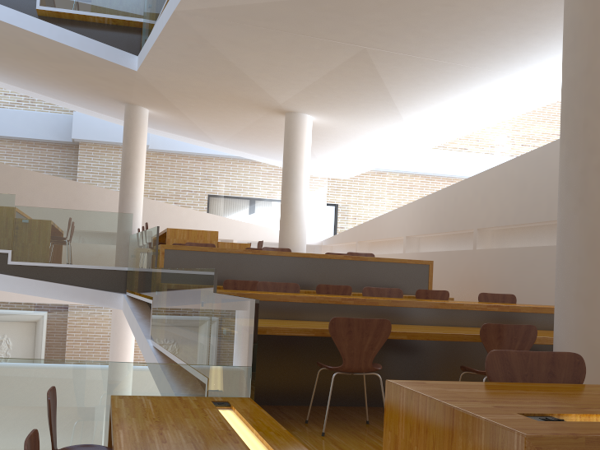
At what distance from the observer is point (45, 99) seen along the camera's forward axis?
1453 centimetres

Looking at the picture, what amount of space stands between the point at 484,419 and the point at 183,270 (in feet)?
15.7

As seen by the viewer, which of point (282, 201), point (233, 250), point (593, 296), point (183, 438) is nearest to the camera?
point (183, 438)

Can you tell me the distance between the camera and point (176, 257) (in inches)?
310

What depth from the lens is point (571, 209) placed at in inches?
170

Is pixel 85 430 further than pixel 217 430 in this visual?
Yes

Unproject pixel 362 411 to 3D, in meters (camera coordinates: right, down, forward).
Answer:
(0.43, 1.30, 5.09)

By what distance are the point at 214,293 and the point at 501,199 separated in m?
4.77

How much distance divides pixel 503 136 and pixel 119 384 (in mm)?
6460

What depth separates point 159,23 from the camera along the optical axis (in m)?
8.39

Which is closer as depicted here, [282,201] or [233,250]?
[233,250]

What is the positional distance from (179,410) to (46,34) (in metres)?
8.07

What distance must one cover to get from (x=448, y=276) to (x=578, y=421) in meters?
8.31

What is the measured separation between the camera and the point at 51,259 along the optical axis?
9927 mm

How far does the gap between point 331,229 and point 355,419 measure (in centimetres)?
1073

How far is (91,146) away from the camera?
48.3 ft

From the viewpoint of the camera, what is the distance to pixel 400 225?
456 inches

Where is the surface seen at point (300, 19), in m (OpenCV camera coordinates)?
(0.00, -2.02, 7.21)

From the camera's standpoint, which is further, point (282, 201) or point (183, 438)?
point (282, 201)

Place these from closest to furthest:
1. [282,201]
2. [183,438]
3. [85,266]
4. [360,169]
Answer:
[183,438] < [85,266] < [282,201] < [360,169]

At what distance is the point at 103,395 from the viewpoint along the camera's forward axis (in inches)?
153

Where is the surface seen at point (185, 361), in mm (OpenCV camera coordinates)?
(-928, 1109, 5863)

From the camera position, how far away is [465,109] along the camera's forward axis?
9.76 meters
